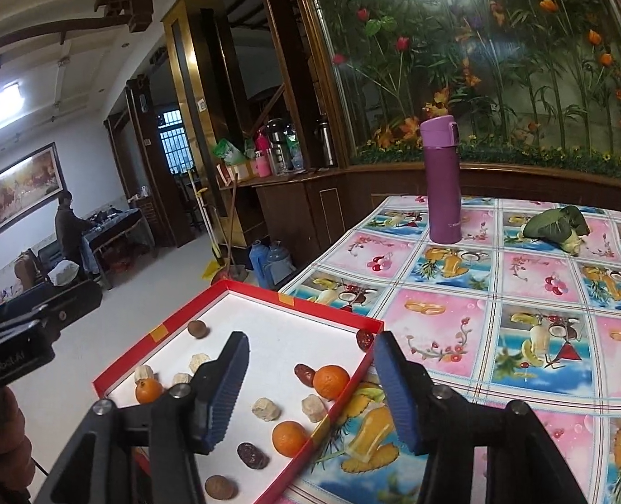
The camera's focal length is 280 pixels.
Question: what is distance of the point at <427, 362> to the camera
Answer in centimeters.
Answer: That's 24.9 centimeters.

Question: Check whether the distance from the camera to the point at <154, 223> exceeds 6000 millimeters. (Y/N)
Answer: N.

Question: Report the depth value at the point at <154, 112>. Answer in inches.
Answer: Close to 113.2 inches.

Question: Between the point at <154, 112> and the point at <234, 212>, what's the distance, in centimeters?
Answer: It's about 221.1 centimeters.

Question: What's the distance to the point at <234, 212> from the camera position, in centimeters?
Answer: Looks like 211.5 centimeters.

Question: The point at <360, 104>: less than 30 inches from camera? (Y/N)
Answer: N.

